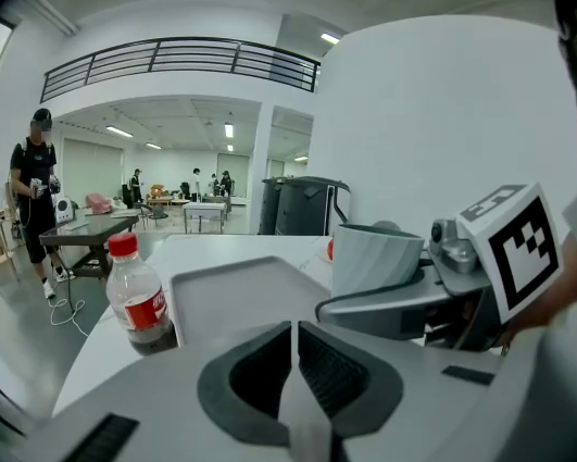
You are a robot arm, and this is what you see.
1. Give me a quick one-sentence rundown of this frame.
A wrist-style view over a white table with a shallow grey tray, a red-capped soda bottle, a pale cup and a second gripper carrying a black-and-white marker, with people and desks in a bright open room behind.
2. Tell me how far into the scene the cup at pixel 376,261 sits, measured from the camera. A rough figure will do.
~0.11 m
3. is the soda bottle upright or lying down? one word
Upright
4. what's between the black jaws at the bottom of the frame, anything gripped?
No object clearly gripped
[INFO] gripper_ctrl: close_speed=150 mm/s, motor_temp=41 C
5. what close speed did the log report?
150 mm/s
